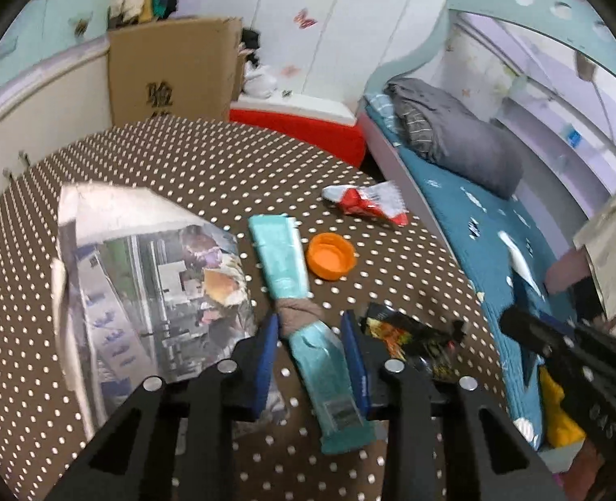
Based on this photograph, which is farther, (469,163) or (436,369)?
(469,163)

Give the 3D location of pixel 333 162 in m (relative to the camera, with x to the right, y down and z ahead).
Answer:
(0.026, -0.090, 0.246)

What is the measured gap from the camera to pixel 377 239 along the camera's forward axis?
0.192 meters

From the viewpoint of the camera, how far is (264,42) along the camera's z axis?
1.037 m

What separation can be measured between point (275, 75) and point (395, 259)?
1.496 metres

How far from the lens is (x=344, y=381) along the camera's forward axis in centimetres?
10.5

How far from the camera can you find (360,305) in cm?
15.1

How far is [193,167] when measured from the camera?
19.4cm

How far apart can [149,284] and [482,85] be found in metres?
2.180

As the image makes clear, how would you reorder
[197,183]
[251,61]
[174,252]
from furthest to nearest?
[251,61] → [197,183] → [174,252]

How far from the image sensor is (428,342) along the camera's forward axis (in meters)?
0.126

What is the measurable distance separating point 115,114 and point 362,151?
126.0cm

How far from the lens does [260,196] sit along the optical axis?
7.42 inches

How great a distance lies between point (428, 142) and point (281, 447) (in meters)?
1.197

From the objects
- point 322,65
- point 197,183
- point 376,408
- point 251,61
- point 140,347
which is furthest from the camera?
point 322,65

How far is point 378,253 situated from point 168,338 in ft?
0.492

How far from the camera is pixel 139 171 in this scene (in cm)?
17.5

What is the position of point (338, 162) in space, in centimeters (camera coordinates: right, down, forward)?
(3.2, -9.2, 24.9)

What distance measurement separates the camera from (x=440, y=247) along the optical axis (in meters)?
0.208

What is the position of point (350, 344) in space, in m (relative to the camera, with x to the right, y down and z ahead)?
(0.016, 0.036, 0.091)

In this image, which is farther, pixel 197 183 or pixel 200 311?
pixel 197 183

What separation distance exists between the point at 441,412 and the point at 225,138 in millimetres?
272

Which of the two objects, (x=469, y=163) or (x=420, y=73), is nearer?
(x=469, y=163)
